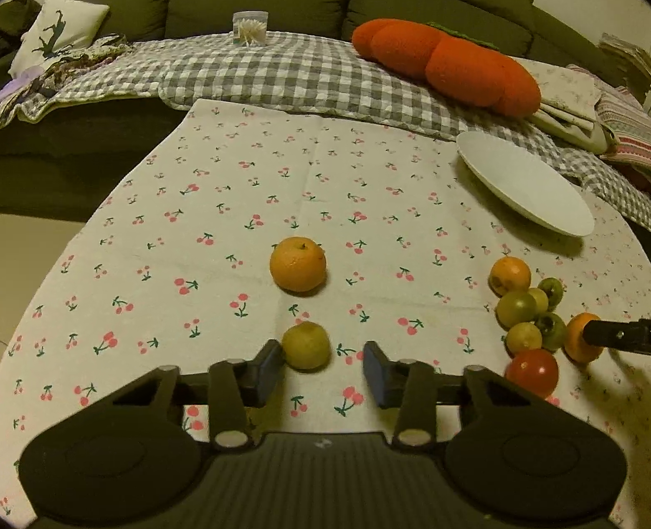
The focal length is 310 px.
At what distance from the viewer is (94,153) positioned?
17.43 inches

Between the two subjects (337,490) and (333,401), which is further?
(333,401)

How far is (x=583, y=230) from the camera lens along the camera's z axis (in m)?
0.270

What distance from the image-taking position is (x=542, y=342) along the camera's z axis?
0.610ft

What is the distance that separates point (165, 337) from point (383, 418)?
0.133 m

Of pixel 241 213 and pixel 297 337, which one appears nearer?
pixel 297 337

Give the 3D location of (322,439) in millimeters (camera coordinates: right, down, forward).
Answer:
(-1, 38, 60)

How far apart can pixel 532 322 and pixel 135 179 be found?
37.6cm

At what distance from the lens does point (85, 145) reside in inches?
16.82

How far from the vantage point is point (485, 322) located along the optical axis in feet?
0.667

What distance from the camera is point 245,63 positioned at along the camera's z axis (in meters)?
0.382

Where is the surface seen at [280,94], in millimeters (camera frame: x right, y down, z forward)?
(-61, -235, 381)

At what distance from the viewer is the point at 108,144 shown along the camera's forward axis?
42.9 centimetres

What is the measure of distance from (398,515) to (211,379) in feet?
0.227

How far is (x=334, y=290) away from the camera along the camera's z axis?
20.7 centimetres

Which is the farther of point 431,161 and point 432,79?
point 432,79

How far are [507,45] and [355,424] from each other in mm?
1060
